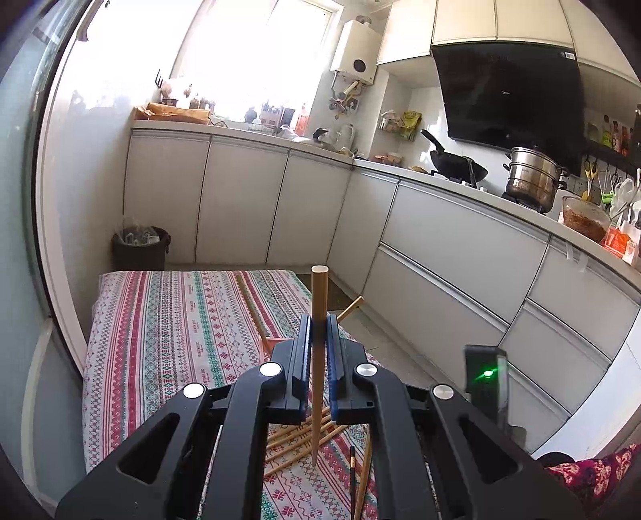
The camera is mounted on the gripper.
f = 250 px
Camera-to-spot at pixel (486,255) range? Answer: 71.8 centimetres.
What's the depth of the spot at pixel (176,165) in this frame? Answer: 91.2 centimetres.
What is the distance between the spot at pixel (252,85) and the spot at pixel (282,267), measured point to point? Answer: 134.8 centimetres.
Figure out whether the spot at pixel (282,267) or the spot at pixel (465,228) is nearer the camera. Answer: The spot at pixel (465,228).
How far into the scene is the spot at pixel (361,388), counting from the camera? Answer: 7.2 centimetres.
